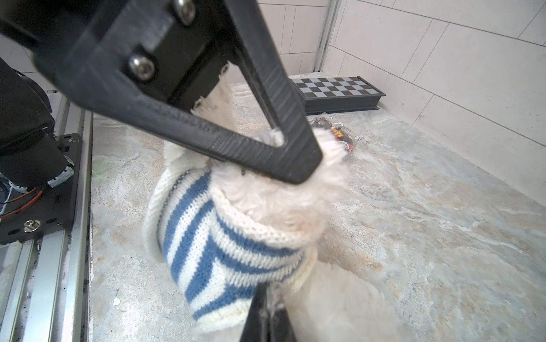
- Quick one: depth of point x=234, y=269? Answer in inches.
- 3.1 inches from the camera.
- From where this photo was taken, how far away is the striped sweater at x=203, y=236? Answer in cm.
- It's 8.6 centimeters away.
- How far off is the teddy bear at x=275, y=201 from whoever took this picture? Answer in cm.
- Its depth is about 7.3 centimeters.
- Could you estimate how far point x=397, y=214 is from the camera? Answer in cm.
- Looks like 31.5 centimeters.
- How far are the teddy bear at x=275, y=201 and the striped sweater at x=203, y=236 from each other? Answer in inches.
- Close to 1.5 inches.
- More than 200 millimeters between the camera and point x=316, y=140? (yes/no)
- No.
